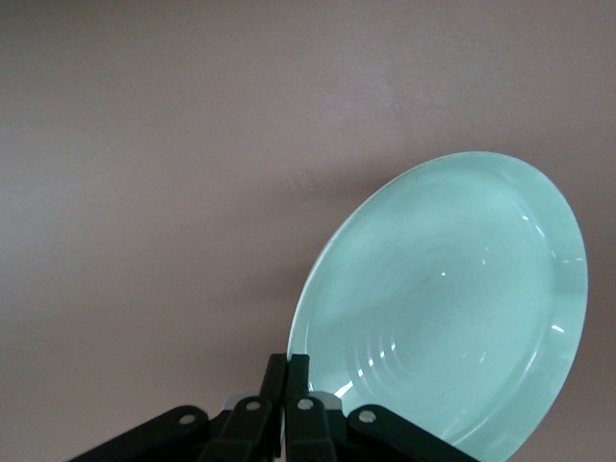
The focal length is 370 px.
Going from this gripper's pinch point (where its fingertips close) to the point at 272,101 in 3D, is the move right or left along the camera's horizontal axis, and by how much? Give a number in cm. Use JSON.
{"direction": "left", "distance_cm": 2.3}

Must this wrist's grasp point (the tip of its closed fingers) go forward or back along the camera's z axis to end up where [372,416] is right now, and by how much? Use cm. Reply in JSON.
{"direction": "back", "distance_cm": 5.6}

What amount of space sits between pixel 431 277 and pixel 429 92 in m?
0.19

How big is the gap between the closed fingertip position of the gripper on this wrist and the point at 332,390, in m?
0.03

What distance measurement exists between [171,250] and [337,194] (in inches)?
7.19

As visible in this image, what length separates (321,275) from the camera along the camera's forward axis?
0.16 m

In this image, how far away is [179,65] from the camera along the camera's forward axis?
1.100 feet

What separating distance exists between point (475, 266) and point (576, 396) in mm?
272

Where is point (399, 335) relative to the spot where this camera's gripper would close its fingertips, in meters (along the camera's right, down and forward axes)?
(0.055, -0.012, 0.022)

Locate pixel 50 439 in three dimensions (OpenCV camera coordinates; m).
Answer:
(-0.349, 0.273, 0.496)

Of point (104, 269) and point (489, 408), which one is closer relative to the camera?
point (489, 408)

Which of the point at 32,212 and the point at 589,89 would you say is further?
the point at 32,212

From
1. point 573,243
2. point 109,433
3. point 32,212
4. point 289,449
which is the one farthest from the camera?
point 109,433

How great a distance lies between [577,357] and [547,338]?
0.598ft

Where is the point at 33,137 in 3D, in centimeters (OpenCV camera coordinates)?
(-28.6, -10.1, 38.0)

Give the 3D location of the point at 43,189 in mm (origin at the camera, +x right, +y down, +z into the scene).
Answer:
(-285, -49, 395)

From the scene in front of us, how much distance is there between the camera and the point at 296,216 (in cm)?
35.3

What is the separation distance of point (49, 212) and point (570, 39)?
509 millimetres

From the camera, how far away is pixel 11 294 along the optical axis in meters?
0.44

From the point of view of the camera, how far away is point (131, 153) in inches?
14.41

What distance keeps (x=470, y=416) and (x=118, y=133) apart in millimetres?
376

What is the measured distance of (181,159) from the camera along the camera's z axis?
35.9cm

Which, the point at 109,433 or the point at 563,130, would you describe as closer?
the point at 563,130

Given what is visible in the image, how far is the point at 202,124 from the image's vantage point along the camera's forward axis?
346 mm

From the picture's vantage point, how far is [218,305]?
1.294ft

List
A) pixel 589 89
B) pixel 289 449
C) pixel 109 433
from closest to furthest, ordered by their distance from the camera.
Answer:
1. pixel 289 449
2. pixel 589 89
3. pixel 109 433

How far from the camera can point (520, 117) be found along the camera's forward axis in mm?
299
